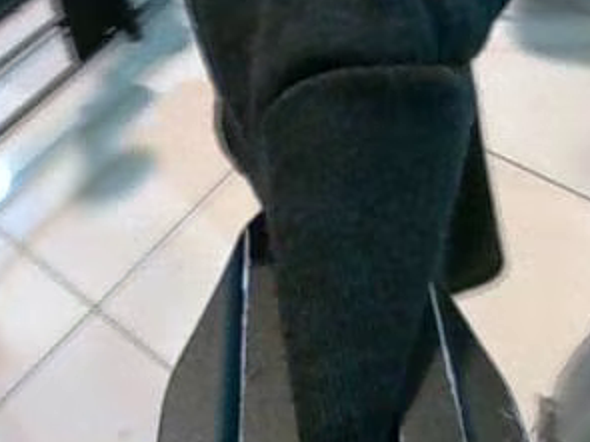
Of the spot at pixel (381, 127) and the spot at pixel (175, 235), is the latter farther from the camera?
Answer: yes
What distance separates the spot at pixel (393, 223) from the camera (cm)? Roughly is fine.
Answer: roughly 7 centimeters
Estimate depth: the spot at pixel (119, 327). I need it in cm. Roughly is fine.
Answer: roughly 101 centimeters
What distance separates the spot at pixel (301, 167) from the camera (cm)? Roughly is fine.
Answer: roughly 8 centimeters
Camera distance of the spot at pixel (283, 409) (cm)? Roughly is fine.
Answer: roughly 7 centimeters
